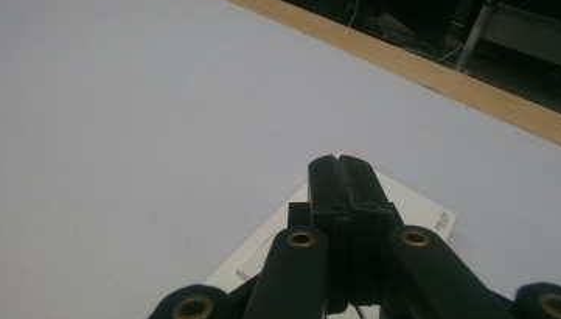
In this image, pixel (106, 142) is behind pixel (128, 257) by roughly 65 mm.
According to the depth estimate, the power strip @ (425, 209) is 200 mm from the camera.
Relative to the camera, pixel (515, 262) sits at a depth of 206 mm.
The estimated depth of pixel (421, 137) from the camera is 288 mm.
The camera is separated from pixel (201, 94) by 311 mm.
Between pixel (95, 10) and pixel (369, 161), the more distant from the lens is pixel (95, 10).
